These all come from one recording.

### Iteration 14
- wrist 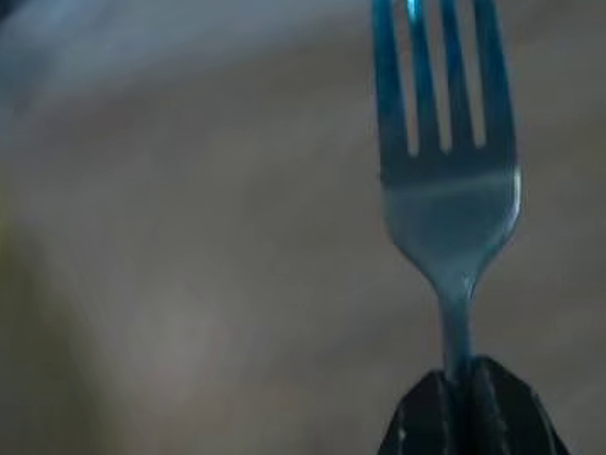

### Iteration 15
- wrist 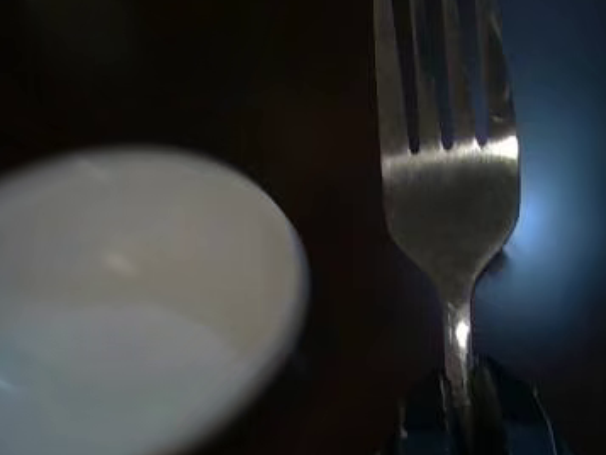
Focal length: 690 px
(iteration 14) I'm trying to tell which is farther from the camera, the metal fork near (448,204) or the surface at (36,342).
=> The surface at (36,342).
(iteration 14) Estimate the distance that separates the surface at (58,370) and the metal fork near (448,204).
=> Approx. 182 millimeters.
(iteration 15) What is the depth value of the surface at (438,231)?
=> Approx. 117 millimeters.
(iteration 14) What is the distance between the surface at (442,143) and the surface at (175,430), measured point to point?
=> Approx. 146 millimeters.
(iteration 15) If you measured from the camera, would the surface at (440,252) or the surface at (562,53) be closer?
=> The surface at (440,252).
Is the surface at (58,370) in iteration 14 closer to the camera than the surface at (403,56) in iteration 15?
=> No.
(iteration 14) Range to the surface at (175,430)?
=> Approx. 224 millimeters.
